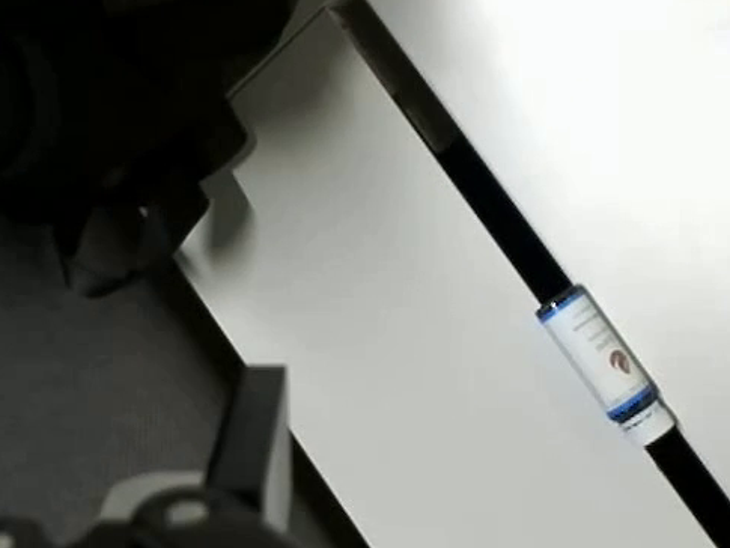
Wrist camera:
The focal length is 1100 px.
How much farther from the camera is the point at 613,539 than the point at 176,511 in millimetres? 416 millimetres.
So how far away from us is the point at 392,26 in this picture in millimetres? 540 millimetres.
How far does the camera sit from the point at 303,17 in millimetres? 559 millimetres.
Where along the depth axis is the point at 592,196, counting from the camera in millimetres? 510 millimetres.
